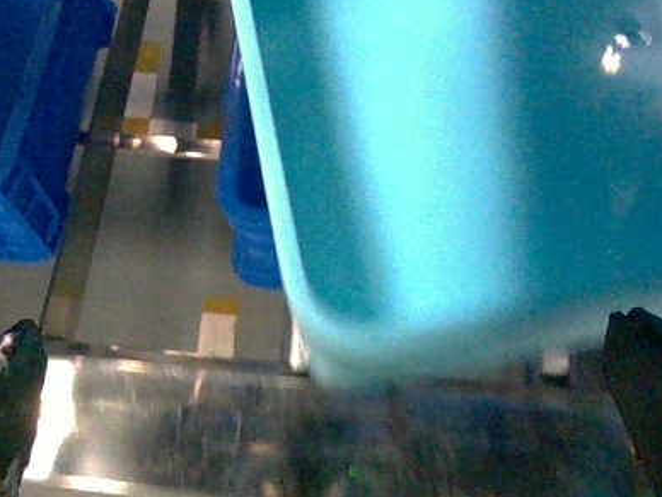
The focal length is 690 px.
What is the remaining forward travel for the fingers to reach the blue bin at (478, 69), in cm? Digits only.
Answer:
16.7
How far should the hand move laterally to line up with the blue bin at (478, 69), in cm?
Answer:
right 7.0
